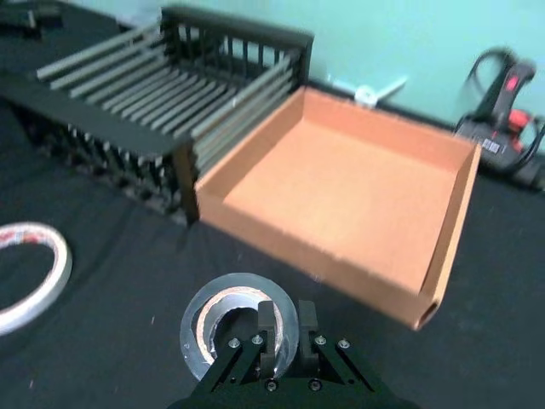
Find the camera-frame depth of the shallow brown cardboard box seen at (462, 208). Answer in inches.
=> Maybe 10.5 in.
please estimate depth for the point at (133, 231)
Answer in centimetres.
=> That's 29.1 cm.
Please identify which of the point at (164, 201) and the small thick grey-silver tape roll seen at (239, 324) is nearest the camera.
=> The small thick grey-silver tape roll seen at (239, 324) sits closer.
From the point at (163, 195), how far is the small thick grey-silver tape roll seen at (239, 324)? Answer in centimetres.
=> About 13.0 cm.
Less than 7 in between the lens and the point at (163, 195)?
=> nope
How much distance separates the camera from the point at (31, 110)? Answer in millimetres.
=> The point at (31, 110) sits about 271 mm away.
